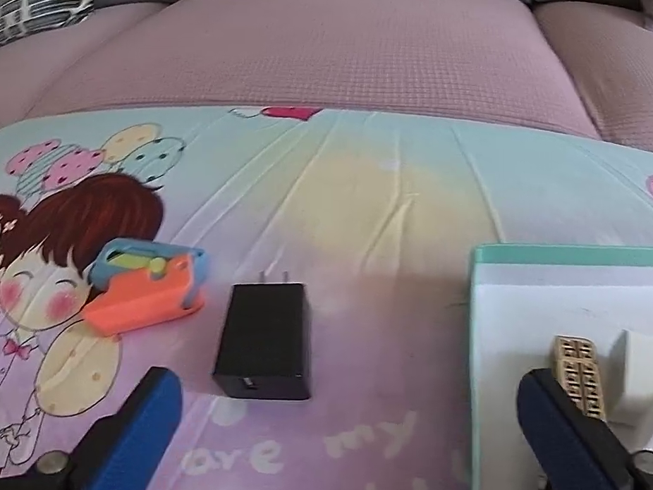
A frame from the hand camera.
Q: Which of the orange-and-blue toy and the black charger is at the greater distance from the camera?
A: the orange-and-blue toy
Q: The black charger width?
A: approx. 0.041 m
